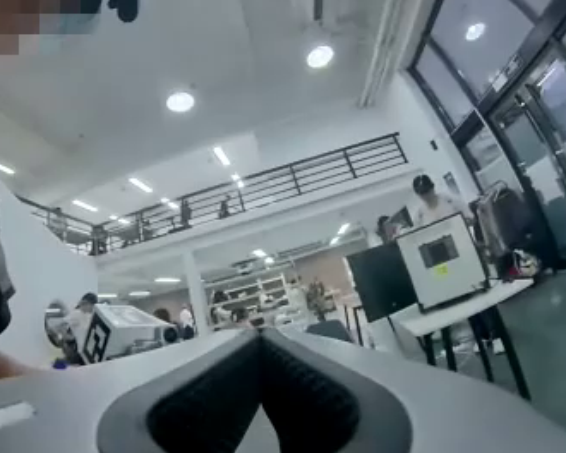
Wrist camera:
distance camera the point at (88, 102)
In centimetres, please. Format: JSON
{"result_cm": 433.5}
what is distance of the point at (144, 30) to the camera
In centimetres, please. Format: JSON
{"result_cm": 347.0}
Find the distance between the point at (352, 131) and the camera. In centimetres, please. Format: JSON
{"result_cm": 593.2}
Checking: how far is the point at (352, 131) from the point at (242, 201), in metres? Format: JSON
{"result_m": 3.158}
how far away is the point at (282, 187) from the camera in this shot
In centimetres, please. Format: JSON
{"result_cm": 565.4}
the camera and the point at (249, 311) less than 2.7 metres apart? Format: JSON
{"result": false}
